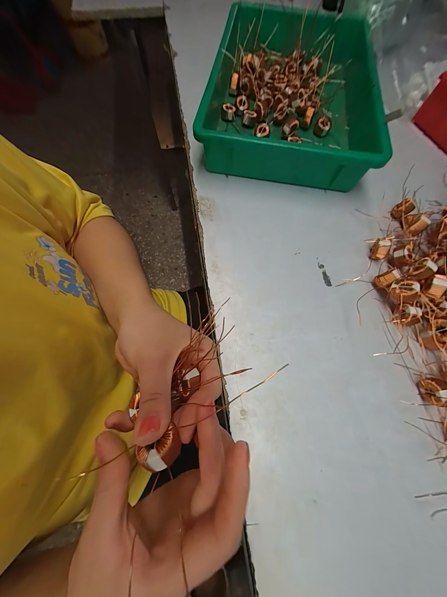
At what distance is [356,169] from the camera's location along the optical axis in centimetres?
25.5

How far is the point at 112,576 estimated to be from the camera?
10.8 centimetres

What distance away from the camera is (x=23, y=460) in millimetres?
148

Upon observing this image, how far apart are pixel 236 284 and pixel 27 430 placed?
0.223 m

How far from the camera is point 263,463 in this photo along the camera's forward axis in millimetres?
185

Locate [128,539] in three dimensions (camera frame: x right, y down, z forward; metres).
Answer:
(-0.054, 0.136, 0.113)

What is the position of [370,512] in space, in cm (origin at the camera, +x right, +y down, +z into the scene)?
(13.0, 18.8, 17.6)

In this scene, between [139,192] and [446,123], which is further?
[139,192]

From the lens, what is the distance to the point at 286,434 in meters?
0.195

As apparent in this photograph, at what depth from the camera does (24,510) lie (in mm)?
147

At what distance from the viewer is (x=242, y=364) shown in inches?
8.44

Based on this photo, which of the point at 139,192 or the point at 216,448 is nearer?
the point at 216,448

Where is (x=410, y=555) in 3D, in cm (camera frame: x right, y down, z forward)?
(15.5, 21.3, 16.6)

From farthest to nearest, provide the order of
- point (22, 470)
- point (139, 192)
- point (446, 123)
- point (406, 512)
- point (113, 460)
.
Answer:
point (139, 192) → point (446, 123) → point (406, 512) → point (22, 470) → point (113, 460)

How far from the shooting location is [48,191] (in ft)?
0.668

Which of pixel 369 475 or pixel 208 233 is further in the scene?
pixel 208 233

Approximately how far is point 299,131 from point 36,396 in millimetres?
488

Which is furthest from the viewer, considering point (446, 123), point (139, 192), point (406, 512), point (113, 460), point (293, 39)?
point (139, 192)

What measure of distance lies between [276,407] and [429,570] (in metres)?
0.164

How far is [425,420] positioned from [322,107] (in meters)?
0.455

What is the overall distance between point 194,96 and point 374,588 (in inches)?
42.52

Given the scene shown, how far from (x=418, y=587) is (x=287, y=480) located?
0.395 feet

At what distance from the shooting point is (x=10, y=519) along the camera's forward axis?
14.0cm
